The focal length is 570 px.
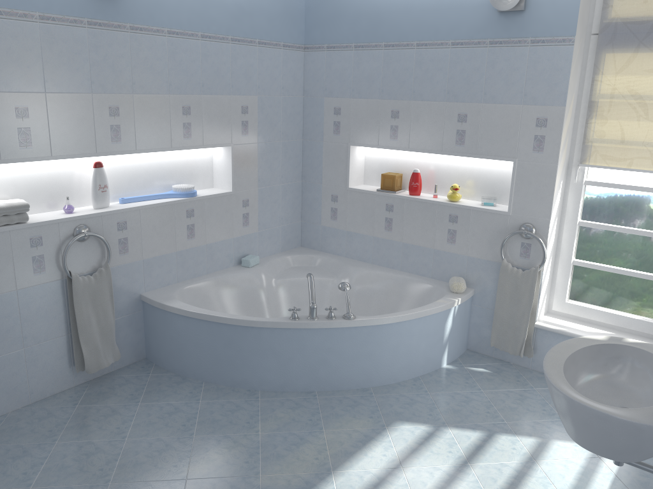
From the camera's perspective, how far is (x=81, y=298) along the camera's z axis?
3.17 metres

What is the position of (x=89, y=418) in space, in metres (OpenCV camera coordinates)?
(-1.26, 0.92, 3.01)

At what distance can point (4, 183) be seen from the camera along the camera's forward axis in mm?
2985

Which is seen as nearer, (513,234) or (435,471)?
(435,471)

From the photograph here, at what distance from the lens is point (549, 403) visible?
3.28m

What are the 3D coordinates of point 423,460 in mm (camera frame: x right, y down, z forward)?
(471, 1048, 2738)

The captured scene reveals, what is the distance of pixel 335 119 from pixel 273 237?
1.03 metres

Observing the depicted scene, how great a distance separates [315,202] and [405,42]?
1413 millimetres

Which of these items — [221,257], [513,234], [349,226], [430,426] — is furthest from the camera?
[349,226]

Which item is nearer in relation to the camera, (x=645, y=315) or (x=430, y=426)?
(x=430, y=426)

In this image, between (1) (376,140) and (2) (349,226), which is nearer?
(1) (376,140)

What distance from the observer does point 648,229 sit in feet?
10.8

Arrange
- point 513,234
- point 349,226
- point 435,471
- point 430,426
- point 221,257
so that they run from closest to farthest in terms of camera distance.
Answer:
point 435,471 < point 430,426 < point 513,234 < point 221,257 < point 349,226

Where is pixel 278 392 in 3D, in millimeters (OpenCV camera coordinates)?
(-278, 869, 3315)

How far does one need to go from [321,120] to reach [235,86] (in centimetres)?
77

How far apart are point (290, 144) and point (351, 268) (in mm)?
1078

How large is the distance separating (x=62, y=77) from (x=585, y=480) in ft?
10.7

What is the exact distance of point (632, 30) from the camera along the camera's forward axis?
3.12 metres

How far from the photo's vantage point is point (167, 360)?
3521 millimetres

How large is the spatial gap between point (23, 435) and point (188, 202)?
5.38 ft

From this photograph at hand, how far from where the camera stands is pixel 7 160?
9.15ft

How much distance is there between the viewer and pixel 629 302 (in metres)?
3.43

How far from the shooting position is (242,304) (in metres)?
4.00
